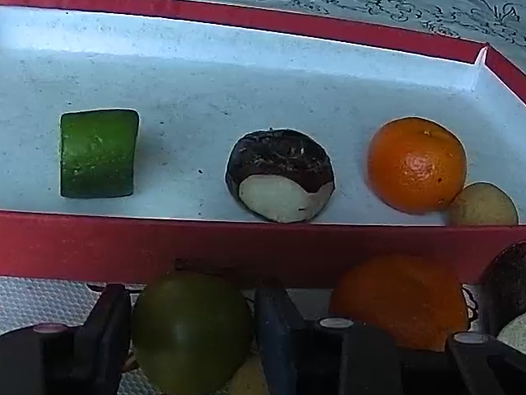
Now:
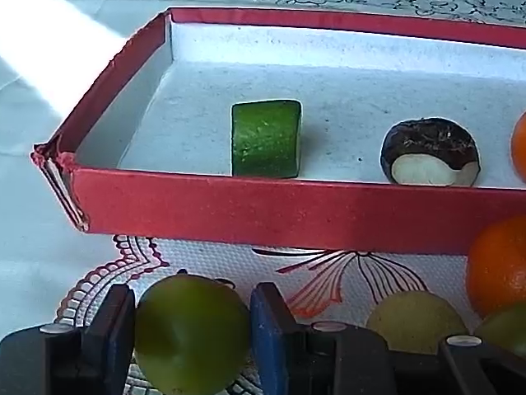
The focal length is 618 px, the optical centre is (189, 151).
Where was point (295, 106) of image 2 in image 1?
[132, 118]
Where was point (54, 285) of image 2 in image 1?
out of view
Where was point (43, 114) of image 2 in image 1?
out of view
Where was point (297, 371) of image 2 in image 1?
on the gripper
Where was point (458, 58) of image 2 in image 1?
[303, 53]
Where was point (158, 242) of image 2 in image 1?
out of view
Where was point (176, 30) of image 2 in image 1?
out of view
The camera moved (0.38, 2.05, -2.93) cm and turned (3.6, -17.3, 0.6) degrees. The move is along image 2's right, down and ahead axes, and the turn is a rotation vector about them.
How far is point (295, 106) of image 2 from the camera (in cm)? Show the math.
Match in image 1: (132, 118)
Lens distortion: small
With the camera's turn undone = (132, 118) rotated by (-3.6, 17.3, -0.6) degrees = (321, 157)
Parallax in y = 157 − 106 = 51 px
Pixels from centre = 157 − 151 = 6 px
Depth = (focal length × move down − pixels from centre × move ahead) ÷ parallax = (618 × 2.05 − 6 × (-2.93)) ÷ 51 = (1266.9 − (-17.58)) ÷ 51 = 1284.48 ÷ 51 = 25.2 cm
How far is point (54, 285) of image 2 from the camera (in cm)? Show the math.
Match in image 1: out of view, so can't triangulate
Depth by eye ≈ 20.5 cm
